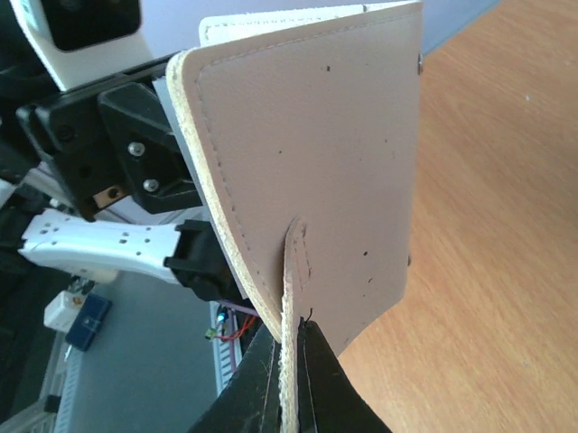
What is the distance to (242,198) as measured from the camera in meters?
0.079

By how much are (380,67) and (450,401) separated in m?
0.325

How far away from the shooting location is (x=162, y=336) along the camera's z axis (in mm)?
588

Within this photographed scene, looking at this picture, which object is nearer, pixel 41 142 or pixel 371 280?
pixel 371 280

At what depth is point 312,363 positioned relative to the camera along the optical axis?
0.070 metres

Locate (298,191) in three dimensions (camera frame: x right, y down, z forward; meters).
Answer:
(0.003, -0.006, 0.092)

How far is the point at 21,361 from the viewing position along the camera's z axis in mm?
2750

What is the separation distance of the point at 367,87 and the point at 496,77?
48.4 cm

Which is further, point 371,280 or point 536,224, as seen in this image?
point 536,224

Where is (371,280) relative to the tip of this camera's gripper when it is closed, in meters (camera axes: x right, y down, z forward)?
(0.031, -0.009, 0.037)

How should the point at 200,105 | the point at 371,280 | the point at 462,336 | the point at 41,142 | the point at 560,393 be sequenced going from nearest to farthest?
the point at 200,105 → the point at 371,280 → the point at 41,142 → the point at 560,393 → the point at 462,336

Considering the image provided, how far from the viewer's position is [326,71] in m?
0.087

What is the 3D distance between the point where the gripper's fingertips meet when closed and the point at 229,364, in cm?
42.2

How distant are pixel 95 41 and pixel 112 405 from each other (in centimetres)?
60.1

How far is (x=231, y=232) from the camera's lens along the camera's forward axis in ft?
0.258

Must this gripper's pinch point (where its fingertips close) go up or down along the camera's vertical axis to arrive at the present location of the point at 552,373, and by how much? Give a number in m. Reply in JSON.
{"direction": "down", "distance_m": 0.097}

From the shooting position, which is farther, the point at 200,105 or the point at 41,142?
the point at 41,142

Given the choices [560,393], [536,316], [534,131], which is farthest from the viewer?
[534,131]

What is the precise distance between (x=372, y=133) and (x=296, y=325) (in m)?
0.060

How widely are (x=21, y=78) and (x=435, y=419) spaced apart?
401mm

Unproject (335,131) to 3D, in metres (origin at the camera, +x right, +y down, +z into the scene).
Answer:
(0.013, -0.022, 0.096)

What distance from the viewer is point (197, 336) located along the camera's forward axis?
0.540 meters

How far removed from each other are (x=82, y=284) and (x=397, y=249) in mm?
893

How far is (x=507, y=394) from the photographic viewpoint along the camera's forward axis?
0.296 m

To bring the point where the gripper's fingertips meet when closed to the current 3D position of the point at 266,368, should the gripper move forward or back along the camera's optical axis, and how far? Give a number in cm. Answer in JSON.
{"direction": "back", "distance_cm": 2.5}

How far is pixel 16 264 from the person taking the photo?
432mm

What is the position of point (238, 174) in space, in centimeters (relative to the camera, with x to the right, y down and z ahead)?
(-1.0, -0.8, 7.6)
